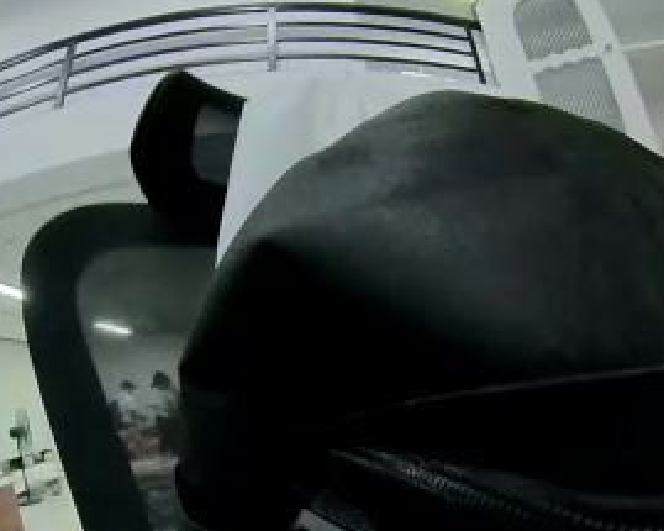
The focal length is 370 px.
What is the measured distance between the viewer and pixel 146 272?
0.957ft

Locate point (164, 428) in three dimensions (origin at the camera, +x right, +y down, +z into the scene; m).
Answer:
(-0.114, 0.100, 0.221)

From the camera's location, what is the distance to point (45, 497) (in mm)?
3855

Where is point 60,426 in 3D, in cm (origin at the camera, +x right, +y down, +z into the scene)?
(-17.2, 8.4, 19.1)

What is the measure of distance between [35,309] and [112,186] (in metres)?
3.087

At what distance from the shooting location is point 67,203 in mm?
2945

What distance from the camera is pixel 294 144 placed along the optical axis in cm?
27.4

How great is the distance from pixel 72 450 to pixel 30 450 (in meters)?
6.339

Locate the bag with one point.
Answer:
(539, 349)

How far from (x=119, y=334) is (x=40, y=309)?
0.059 metres

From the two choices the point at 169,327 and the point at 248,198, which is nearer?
the point at 248,198

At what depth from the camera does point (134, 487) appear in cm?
18.8

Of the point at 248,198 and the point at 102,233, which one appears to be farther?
the point at 102,233

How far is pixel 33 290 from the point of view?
24.0 cm

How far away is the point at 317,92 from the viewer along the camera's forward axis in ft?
1.046

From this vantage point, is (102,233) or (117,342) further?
(102,233)

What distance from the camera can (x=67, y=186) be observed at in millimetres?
2587

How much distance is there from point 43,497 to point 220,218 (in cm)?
609.1
